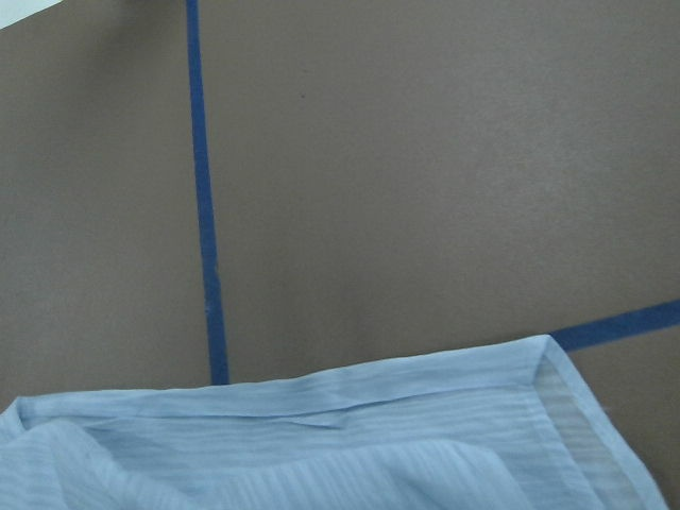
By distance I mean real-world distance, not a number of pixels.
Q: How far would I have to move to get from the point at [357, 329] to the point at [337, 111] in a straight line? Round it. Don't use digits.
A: fourteen centimetres
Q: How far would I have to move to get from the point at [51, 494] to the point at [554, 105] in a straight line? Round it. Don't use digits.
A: thirty-three centimetres
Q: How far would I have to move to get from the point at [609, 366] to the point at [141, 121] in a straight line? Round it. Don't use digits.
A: thirty-two centimetres
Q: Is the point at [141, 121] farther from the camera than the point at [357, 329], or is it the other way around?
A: the point at [141, 121]
